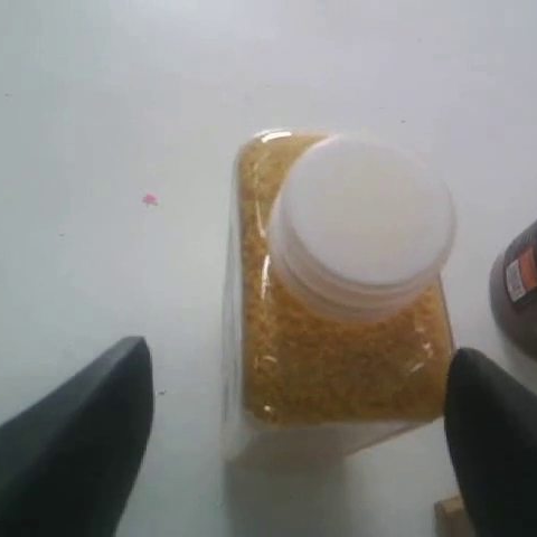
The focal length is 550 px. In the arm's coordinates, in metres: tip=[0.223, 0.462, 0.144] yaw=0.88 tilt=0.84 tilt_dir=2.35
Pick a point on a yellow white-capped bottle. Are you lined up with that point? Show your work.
Yellow white-capped bottle: pixel (337, 336)
Where the gripper would land if it went straight down: (302, 391)
Error right in the picture ≈ 0.008 m
Error up in the picture ≈ 0.012 m
Picture right, in the arm's axes = (cos(yaw), sin(yaw)) = (cos(0.88), sin(0.88)) = (0.637, 0.771)
Picture up, in the arm's axes = (-sin(yaw), cos(yaw)) = (-0.771, 0.637)
Move = error right · picture right + error up · picture up = 0.008 · (0.637, 0.771) + 0.012 · (-0.771, 0.637) = (-0.004, 0.014) m
Goal = tip + move = (0.223, 0.462) + (-0.004, 0.014) = (0.219, 0.476) m
Distance to move = √((-0.004)² + 0.014²) = 0.015 m
Lined up (within 0.02 m)? 0.015 < 0.02, so yes
